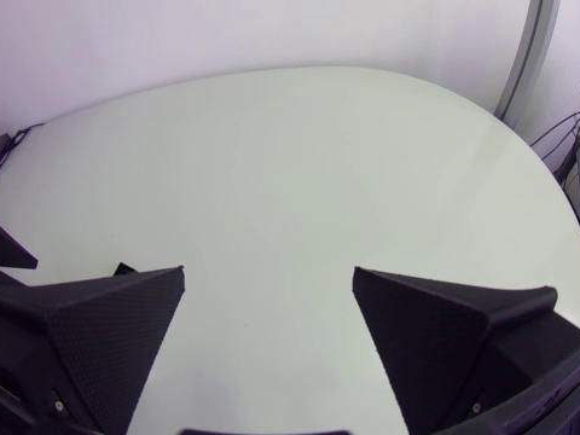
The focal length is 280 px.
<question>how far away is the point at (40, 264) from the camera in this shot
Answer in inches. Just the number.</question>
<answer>13.8</answer>
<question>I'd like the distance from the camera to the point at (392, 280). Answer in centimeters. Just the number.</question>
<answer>8.6</answer>
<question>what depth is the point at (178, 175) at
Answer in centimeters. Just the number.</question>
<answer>44.4</answer>
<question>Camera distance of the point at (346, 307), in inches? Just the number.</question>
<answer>12.3</answer>
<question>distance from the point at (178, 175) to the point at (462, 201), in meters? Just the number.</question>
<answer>0.479</answer>
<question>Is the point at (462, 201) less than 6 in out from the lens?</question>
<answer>no</answer>
